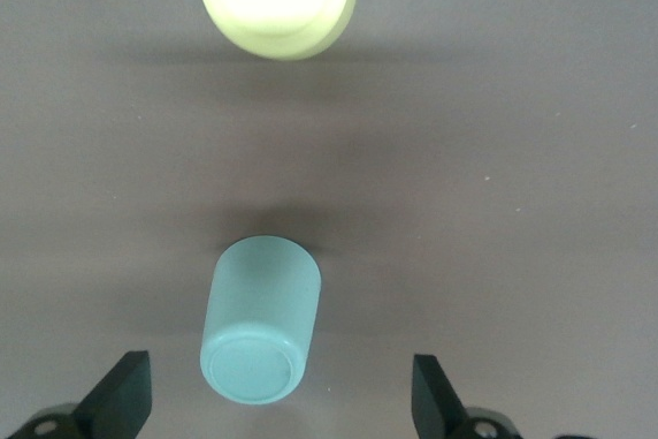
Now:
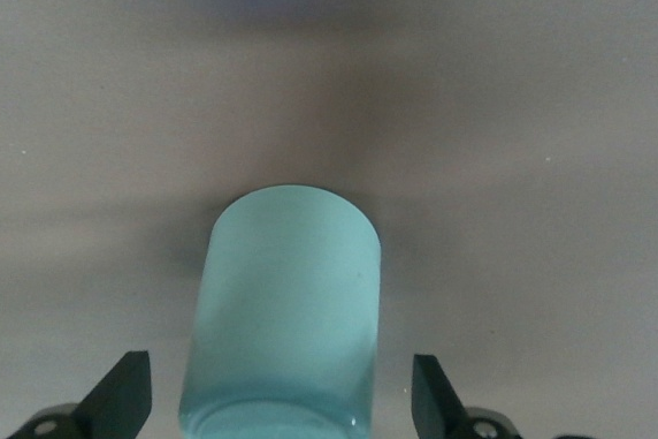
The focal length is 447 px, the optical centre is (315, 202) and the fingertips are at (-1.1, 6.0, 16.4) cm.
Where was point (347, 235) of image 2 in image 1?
[302, 269]
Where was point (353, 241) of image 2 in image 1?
[305, 272]
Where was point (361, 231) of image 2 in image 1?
[310, 268]
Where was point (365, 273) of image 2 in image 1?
[310, 289]
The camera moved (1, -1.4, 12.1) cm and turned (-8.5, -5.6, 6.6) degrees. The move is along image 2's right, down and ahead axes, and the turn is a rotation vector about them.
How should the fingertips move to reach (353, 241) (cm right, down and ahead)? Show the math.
Match in image 1: (305, 272)
Lens distortion: small
With the camera's turn undone = (305, 272) rotated by (8.5, 5.6, -6.6) degrees = (353, 204)
Disparity in y = 204 − 241 = -37 px
Pixels from centre = 204 − 202 = 2 px
Depth = (focal length × move down − pixels from centre × move ahead) / disparity = (447 × (-1.4) − 2 × 12.1) / (-37) = (-625.8 − 24.2) / (-37) = -650 / (-37) = 17.6 cm
Right of the camera = (x − centre x) × depth / focal length = (353 − 315) × 17.6 / 447 = 1.5 cm
Down from the camera = (y − centre y) × depth / focal length = (241 − 202) × 17.6 / 447 = 1.5 cm
Offset = (right, down, depth) − fingertips = (1.5, 1.5, 17.6) − (-1.1, 6.0, 16.4) = (2.6, -4.5, 1.2) cm
Between the fingers? no
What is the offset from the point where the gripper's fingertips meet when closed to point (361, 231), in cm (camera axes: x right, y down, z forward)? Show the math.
Match in image 1: (310, 268)
Lens distortion: small
With the camera's turn undone = (310, 268) rotated by (8.5, 5.6, -6.6) degrees = (357, 199)
Disparity in y = 199 − 231 = -32 px
Pixels from centre = 199 − 202 = -3 px
Depth = (focal length × move down − pixels from centre × move ahead) / disparity = (447 × (-1.4) − (-3) × 12.1) / (-32) = (-625.8 − (-36.3)) / (-32) = -589.5 / (-32) = 18.4 cm
Right of the camera = (x − centre x) × depth / focal length = (361 − 315) × 18.4 / 447 = 1.9 cm
Down from the camera = (y − centre y) × depth / focal length = (231 − 202) × 18.4 / 447 = 1.2 cm
Offset = (right, down, depth) − fingertips = (1.9, 1.2, 18.4) − (-1.1, 6.0, 16.4) = (3.0, -4.8, 2.0) cm
Between the fingers? no
